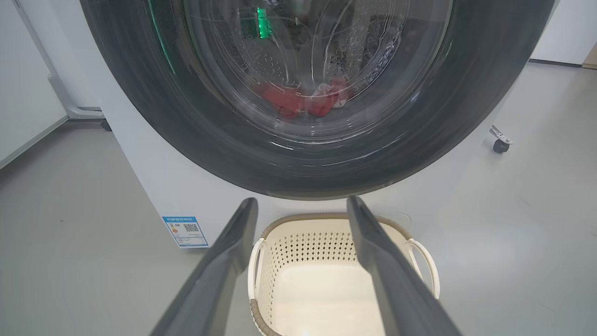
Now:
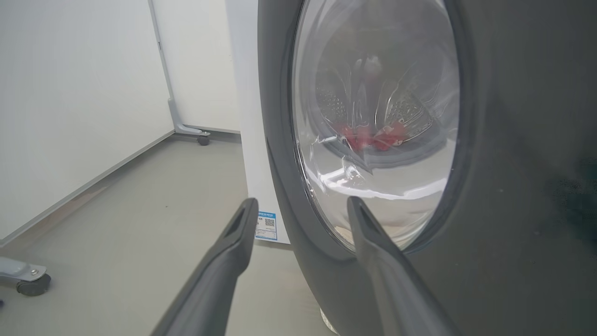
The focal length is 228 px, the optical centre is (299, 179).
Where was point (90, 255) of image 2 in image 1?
out of view
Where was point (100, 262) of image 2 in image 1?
out of view
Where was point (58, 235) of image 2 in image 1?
out of view
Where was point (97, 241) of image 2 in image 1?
out of view
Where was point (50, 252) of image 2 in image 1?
out of view
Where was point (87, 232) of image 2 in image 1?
out of view
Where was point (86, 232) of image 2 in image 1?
out of view
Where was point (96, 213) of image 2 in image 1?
out of view
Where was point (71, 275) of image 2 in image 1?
out of view
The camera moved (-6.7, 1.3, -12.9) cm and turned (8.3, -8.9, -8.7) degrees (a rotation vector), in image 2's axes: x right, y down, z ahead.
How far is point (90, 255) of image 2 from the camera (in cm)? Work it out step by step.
Match in image 1: out of view, so can't triangulate
Estimated depth: about 48.8 cm
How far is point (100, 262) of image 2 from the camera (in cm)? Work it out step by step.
Match in image 1: out of view, so can't triangulate
Estimated depth: about 48.4 cm
